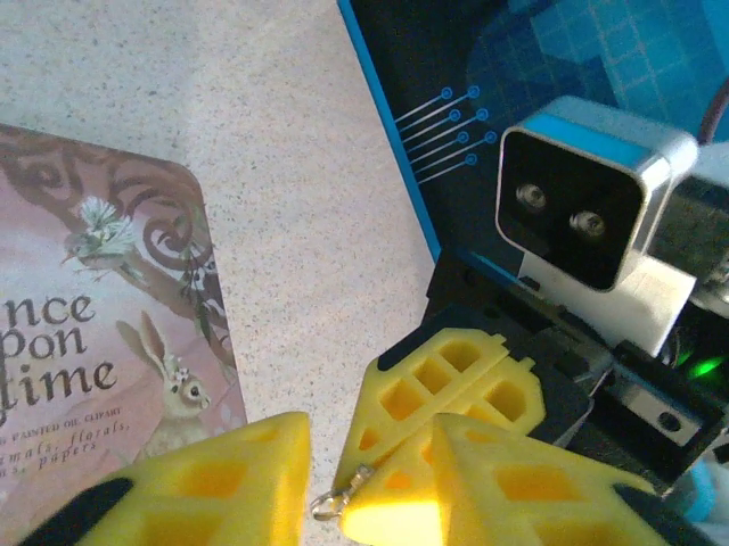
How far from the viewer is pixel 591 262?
0.12 metres

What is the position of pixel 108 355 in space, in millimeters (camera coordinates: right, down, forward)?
(-104, 34, 180)

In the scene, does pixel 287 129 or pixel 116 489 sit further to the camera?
pixel 287 129

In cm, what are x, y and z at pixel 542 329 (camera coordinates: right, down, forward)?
(5.9, 1.9, 14.6)

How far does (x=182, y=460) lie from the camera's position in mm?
70

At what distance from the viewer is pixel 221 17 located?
44.0 centimetres

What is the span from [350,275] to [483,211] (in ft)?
1.01

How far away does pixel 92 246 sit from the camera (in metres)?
0.19

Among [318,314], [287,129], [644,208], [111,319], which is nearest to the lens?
[644,208]

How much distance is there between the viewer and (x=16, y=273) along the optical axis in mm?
162

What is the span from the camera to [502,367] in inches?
5.07

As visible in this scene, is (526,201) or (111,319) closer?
(526,201)

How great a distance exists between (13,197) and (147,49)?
0.24m

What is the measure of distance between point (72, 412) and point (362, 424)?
0.386ft

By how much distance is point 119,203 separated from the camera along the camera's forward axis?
0.664 feet

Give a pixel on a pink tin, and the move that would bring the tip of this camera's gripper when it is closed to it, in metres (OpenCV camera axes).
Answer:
[103, 296], offset (-0.111, -0.024, 0.092)

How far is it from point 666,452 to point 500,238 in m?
0.58

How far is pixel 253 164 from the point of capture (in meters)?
0.41
